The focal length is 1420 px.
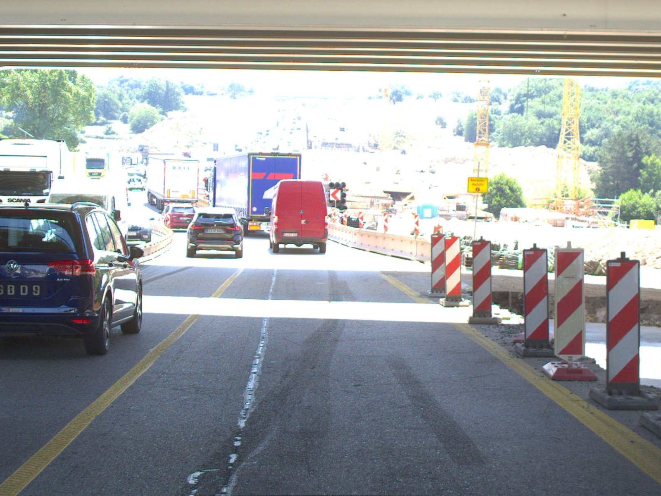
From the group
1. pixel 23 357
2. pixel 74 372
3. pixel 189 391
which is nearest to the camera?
pixel 189 391

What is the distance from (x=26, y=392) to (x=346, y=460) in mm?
4238

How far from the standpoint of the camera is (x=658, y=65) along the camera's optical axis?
120 feet

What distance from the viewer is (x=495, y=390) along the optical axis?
42.5ft

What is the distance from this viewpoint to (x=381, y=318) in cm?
2135

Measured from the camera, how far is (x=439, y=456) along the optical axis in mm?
9366

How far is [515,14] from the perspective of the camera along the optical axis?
29.9 m

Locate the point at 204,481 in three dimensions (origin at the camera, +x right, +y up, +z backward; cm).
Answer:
(-74, -136, -831)

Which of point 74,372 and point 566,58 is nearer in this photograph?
point 74,372

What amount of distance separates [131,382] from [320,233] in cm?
3678

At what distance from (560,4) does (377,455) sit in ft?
71.4

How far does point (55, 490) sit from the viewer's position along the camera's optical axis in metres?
7.98

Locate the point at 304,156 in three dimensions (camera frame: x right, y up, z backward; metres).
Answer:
(-1.24, 4.29, -66.72)

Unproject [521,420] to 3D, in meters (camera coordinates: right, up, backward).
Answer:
(1.49, -1.34, -11.07)

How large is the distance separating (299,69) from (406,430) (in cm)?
3084

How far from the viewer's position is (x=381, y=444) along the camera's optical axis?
976 cm

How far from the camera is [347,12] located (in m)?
30.7

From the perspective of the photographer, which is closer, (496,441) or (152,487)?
(152,487)

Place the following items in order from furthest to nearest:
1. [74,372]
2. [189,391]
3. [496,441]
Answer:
[74,372], [189,391], [496,441]

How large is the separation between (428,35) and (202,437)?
23510 mm

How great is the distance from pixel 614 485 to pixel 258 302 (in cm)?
1668

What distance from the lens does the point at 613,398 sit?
38.7ft
